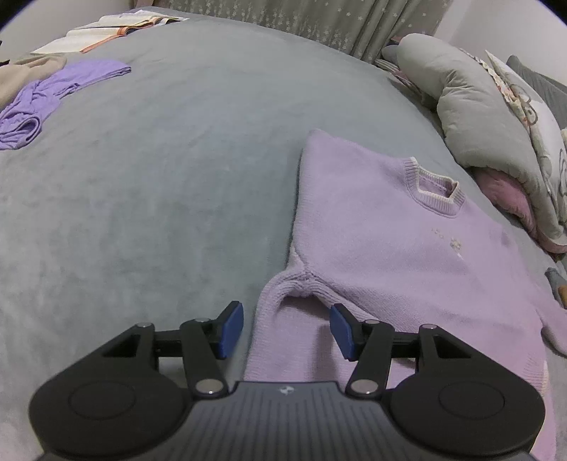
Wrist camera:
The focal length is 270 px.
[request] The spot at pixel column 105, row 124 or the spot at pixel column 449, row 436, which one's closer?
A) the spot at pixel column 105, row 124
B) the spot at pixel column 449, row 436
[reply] B)
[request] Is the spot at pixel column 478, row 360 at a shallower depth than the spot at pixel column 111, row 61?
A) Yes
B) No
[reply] A)
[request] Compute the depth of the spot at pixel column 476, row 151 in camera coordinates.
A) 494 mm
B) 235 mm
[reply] A)
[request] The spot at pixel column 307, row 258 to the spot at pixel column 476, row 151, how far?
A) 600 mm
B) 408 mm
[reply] A)
